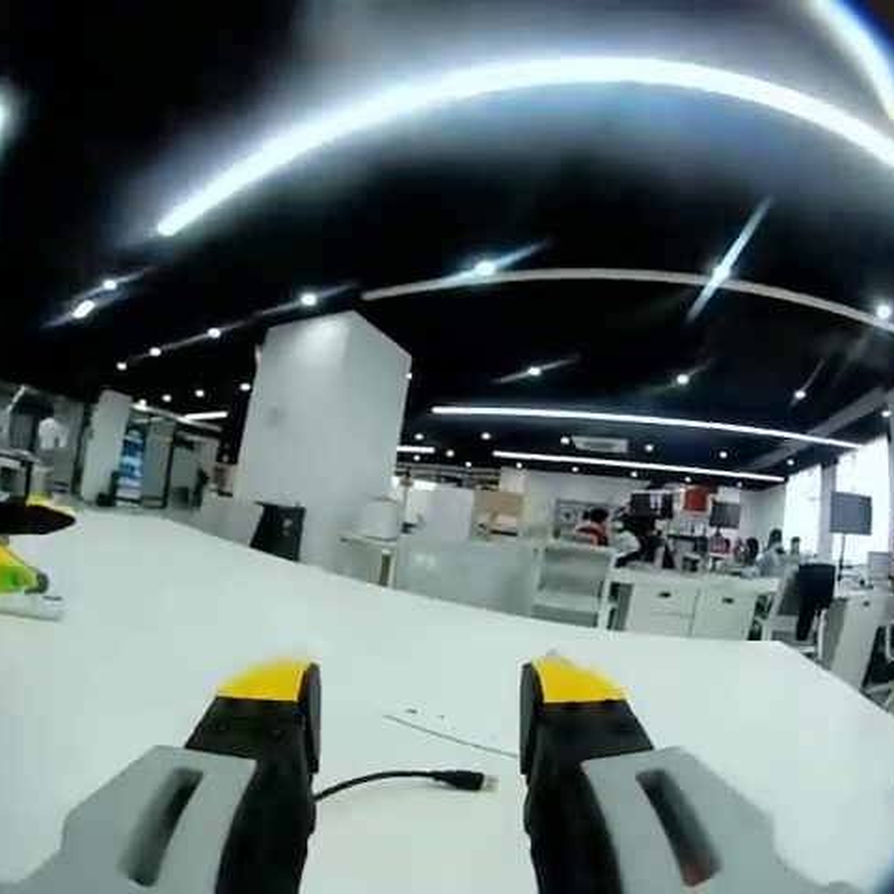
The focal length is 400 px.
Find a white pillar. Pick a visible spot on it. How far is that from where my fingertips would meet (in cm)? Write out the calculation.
Where the fingertips would meet: pixel (449, 632), depth: about 12.8 cm
White pillar: pixel (323, 429), depth: about 291.9 cm
Ahead = object depth - fingertip depth = 291.9 - 12.8 = 279.1 cm
Right of the fingertips: about -71.8 cm
Down from the fingertips: about -37.3 cm
Straight-line distance = sqrt(ahead^2 + right^2 + down^2) = sqrt(279.1^2 + (-71.8)^2 + (-37.3)^2) = 290.6 cm
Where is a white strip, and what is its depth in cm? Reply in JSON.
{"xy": [285, 144], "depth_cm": 126.9}
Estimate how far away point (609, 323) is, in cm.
324.9
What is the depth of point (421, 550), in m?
1.19
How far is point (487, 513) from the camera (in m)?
3.27
